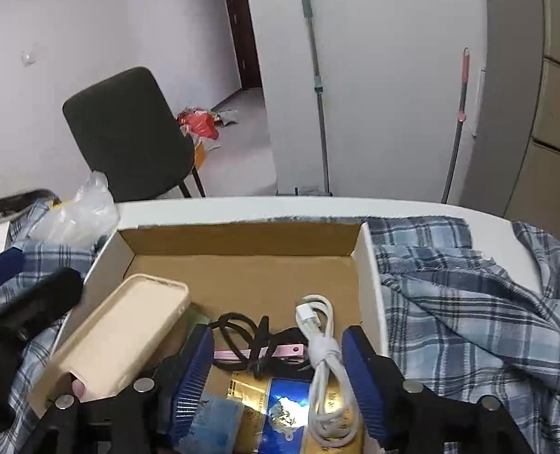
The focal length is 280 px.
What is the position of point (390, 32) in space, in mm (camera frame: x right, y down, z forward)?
(427, -774, 852)

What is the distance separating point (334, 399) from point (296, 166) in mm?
1313

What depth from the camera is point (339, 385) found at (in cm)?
14.4

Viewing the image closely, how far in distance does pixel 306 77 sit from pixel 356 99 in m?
0.23

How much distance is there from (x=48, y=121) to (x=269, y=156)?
5.192ft

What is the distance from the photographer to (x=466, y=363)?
15.8 cm

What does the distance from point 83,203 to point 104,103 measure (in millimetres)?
635

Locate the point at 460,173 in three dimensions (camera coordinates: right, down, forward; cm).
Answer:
(86.3, -28.0, 115.2)

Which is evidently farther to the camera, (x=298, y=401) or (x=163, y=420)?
(x=298, y=401)

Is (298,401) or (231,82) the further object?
(231,82)

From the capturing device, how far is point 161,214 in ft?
1.16

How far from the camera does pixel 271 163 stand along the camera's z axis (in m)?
2.01

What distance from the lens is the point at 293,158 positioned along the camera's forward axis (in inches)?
53.88

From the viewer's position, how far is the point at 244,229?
243 millimetres

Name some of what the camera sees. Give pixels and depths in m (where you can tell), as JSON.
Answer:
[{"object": "crumpled clear plastic bag", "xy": [87, 213]}, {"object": "black cord", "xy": [248, 331]}, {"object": "gold-and-blue foil packet", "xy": [290, 424], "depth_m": 0.135}, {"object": "thin pink strip", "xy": [271, 353], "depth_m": 0.171}, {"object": "coiled white charging cable", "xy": [322, 365]}, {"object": "dark chair", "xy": [127, 133], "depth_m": 0.848}]

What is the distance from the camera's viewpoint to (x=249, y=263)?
0.25 meters

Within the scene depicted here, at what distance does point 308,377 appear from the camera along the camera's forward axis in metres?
0.16
